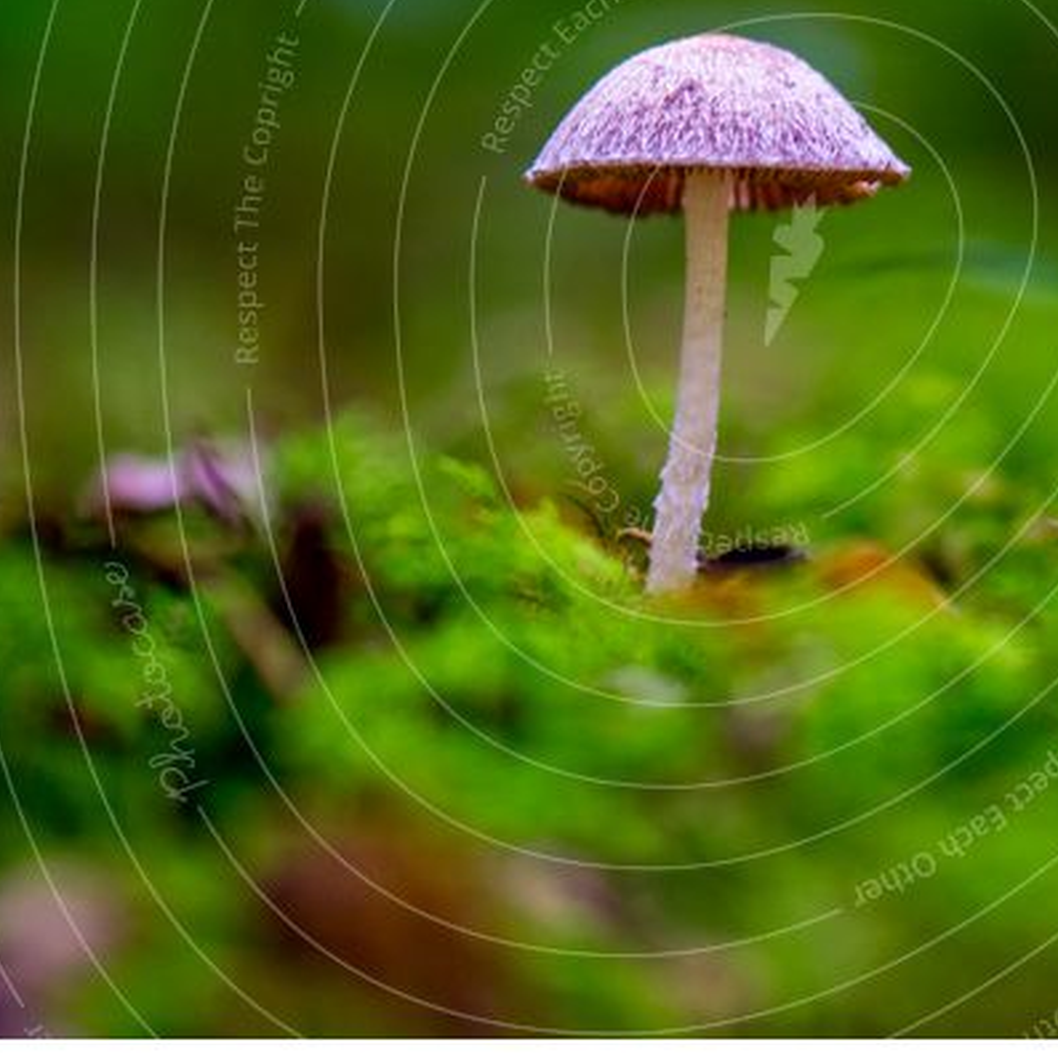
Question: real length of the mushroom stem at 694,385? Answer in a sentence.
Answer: It measures roughly 2.9 cm.

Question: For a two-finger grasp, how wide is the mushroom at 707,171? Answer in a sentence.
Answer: It measures about 2.6 cm.

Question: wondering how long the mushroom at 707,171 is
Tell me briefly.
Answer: Around 3.8 cm, longest side.

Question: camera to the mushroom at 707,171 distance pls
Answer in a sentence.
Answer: I'd say 20.6 cm.

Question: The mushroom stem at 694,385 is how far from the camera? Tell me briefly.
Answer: 20.5 cm from the camera.

